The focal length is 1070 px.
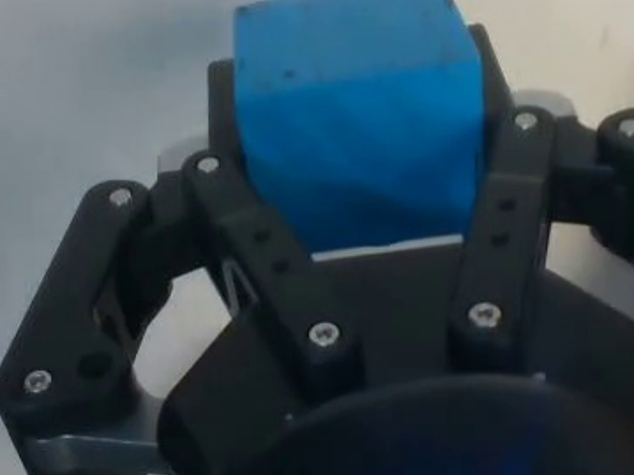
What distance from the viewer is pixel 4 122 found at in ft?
1.14

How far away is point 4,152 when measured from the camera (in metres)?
0.35

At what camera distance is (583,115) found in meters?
0.37

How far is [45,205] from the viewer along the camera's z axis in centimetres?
36.7

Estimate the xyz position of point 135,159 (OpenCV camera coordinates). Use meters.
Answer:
(-0.062, -0.026, 0.360)

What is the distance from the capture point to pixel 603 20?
13.70 inches

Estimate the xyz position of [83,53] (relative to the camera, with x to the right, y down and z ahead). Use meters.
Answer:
(-0.074, -0.059, 0.338)

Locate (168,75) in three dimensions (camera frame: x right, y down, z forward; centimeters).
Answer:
(-4.8, -5.3, 34.5)

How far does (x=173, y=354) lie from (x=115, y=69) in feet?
0.39

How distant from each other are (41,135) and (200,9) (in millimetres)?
69

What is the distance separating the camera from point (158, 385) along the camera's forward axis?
16.27 inches

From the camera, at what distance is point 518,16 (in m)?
0.34

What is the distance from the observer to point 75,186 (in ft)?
1.19

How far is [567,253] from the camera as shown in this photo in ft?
1.30
